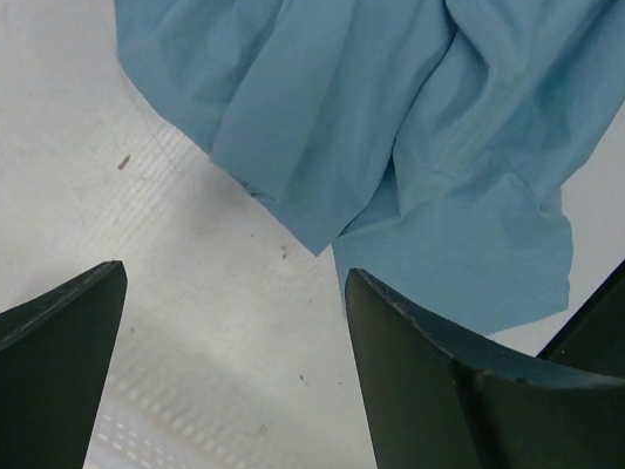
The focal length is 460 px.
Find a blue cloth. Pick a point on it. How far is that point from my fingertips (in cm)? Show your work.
Where the fingertips would meet: pixel (232, 276), depth ≈ 14.9 cm
Blue cloth: pixel (406, 94), depth ≈ 29.2 cm
Ahead = object depth − fingertip depth = 29.2 − 14.9 = 14.3 cm
Right of the fingertips ≈ 10.5 cm
Down from the fingertips ≈ -9.9 cm
Straight-line distance = √(ahead² + right² + down²) = √(14.3² + 10.5² + (-9.9)²) = 20.3 cm
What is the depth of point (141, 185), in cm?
32.3
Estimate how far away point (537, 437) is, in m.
0.05
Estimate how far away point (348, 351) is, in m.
0.35
